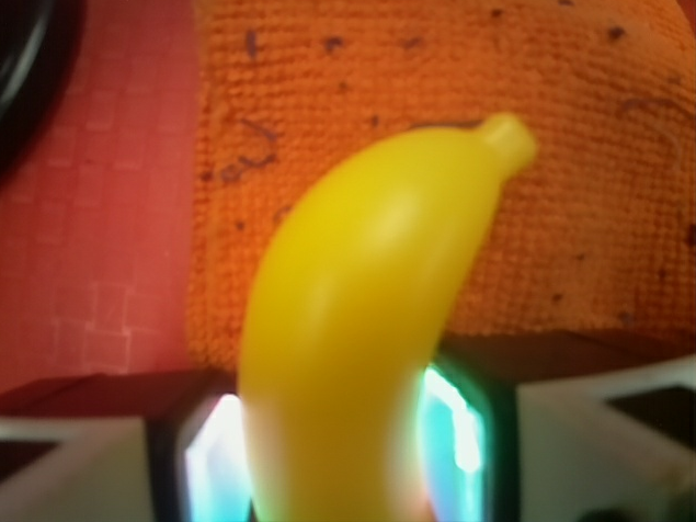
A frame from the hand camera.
* **pixel (301, 397) distance to camera:** 4.9cm
* **pixel (191, 88) camera depth:** 7.1cm
* **depth to pixel (102, 250):** 6.9cm
* **point-to-point distance pixel (68, 156)–pixel (172, 257):** 3.2cm
* **pixel (187, 155) depth estimate:** 7.0cm
* **pixel (172, 257) camera distance:** 6.9cm
* **straight-line distance pixel (191, 88) to pixel (102, 250):** 3.8cm
